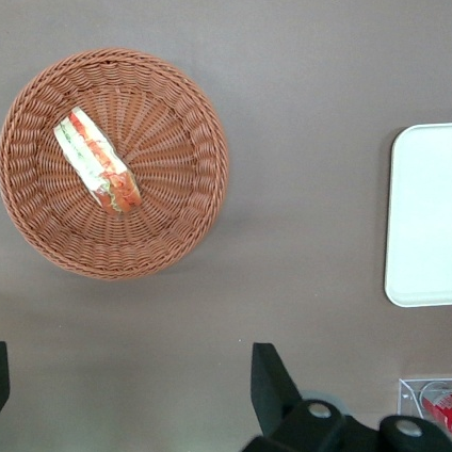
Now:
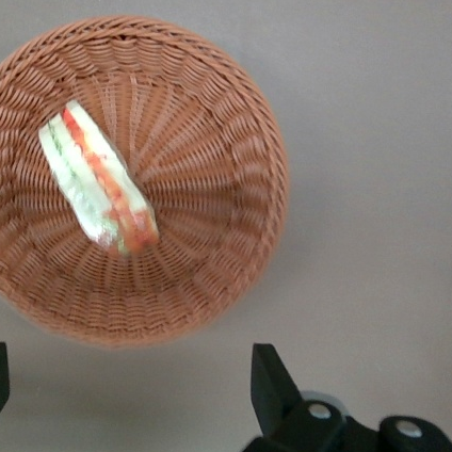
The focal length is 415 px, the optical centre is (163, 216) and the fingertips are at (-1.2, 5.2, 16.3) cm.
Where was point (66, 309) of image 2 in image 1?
[78, 257]
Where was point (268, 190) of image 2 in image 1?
[214, 161]
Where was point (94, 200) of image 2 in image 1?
[93, 167]
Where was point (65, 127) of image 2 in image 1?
[72, 124]
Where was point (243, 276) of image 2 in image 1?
[202, 223]
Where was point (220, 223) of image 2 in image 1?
[185, 188]
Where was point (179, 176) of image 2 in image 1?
[154, 156]
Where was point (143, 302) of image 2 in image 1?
[134, 251]
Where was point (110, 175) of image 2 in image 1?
[103, 151]
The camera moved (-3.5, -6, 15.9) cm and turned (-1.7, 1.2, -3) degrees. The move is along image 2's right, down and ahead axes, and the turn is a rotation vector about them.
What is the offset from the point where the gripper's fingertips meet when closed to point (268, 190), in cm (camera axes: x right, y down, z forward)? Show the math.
In image 1: (214, 161)
Lens distortion: small
Corrected for the turn = (214, 161) rotated by (1.7, -1.2, 3) degrees = (209, 151)
Parallax in x = 209 − 268 = -59 px
Pixels from centre = 209 − 163 = 46 px
Depth = (focal length × move right − pixels from centre × move ahead) ÷ parallax = (415 × (-3.5) − 46 × 15.9) ÷ (-59) = (-1452.5 − 731.4) ÷ (-59) = -2183.9 ÷ (-59) = 37.0 cm
Right of the camera = (x − centre x) × depth ÷ focal length = (268 − 163) × 37.0 ÷ 415 = 9.4 cm
Down from the camera = (y − centre y) × depth ÷ focal length = (190 − 216) × 37.0 ÷ 415 = -2.3 cm
From the fingertips = (right, down, depth) − fingertips = (9.4, -2.3, 37.0) − (-1.2, 5.2, 16.3) = (10.6, -7.5, 20.7) cm
Would the fingertips close on that exact spot? no
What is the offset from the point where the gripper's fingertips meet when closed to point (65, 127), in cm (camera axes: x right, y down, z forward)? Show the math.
In image 1: (72, 124)
Lens distortion: small
Corrected for the turn = (72, 124) rotated by (1.7, -1.2, 3) degrees = (67, 106)
Parallax in y = 106 − 127 = -21 px
Pixels from centre = 106 − 216 = -110 px
Depth = (focal length × move down − pixels from centre × move ahead) ÷ parallax = (415 × (-6) − (-110) × 15.9) ÷ (-21) = (-2490 − (-1749)) ÷ (-21) = -741 ÷ (-21) = 35.3 cm
Right of the camera = (x − centre x) × depth ÷ focal length = (65 − 163) × 35.3 ÷ 415 = -8.3 cm
Down from the camera = (y − centre y) × depth ÷ focal length = (127 − 216) × 35.3 ÷ 415 = -7.6 cm
From the fingertips = (right, down, depth) − fingertips = (-8.3, -7.6, 35.3) − (-1.2, 5.2, 16.3) = (-7.1, -12.8, 19.0) cm
Would the fingertips close on that exact spot? no
